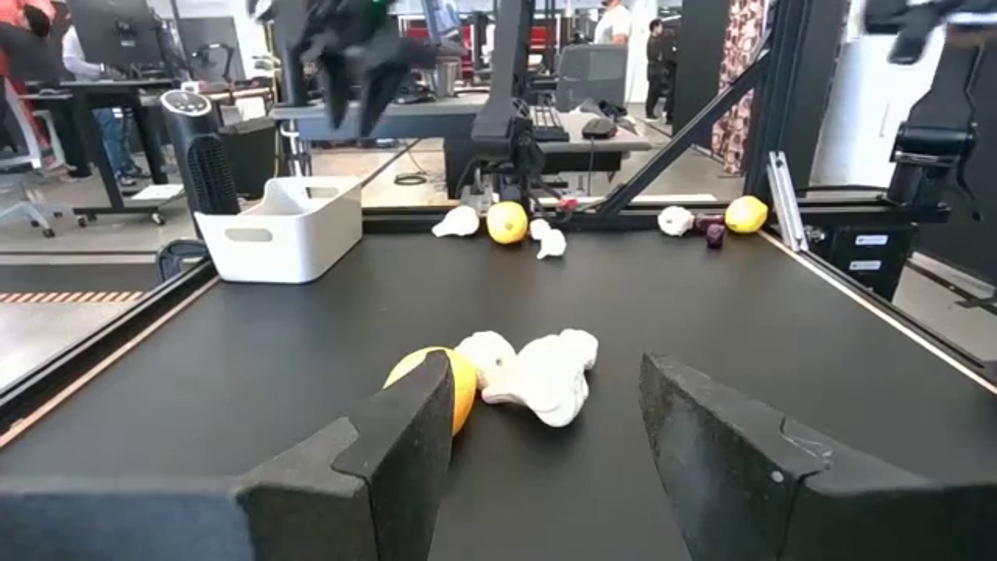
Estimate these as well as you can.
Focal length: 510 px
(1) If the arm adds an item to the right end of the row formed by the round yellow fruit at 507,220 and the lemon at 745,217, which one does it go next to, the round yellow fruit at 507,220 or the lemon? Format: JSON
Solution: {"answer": "the lemon"}
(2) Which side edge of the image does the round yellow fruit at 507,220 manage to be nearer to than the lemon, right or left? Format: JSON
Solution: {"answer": "left"}
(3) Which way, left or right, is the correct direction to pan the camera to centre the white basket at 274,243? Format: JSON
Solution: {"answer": "left"}
